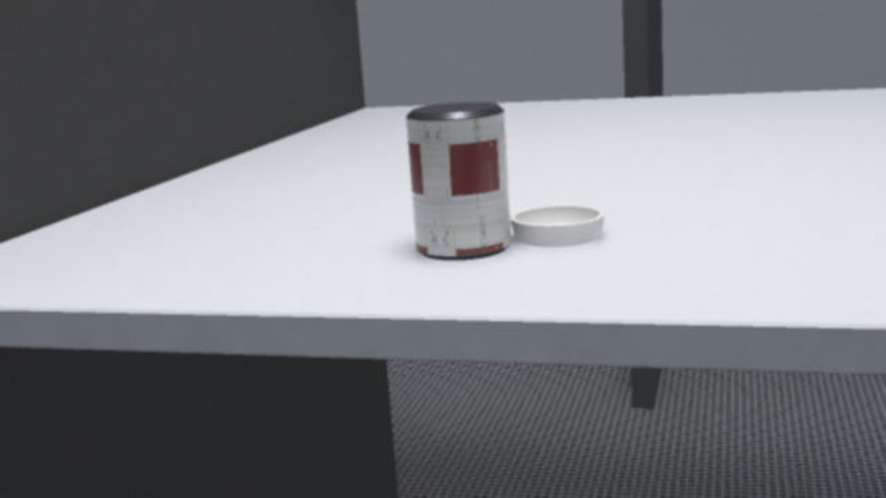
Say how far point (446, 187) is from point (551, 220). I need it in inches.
around 5.2 inches
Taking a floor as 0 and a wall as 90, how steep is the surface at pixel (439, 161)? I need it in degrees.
around 90 deg
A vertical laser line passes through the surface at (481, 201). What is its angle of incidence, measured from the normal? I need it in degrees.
around 90 deg
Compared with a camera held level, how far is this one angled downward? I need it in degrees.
around 14 deg
